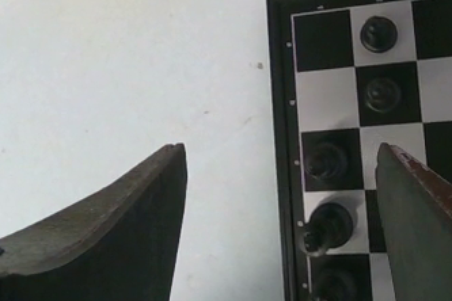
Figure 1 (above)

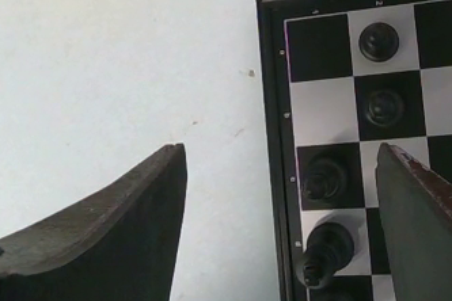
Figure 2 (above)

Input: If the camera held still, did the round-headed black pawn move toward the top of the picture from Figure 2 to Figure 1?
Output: yes
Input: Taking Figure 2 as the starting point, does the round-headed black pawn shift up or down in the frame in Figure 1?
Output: up
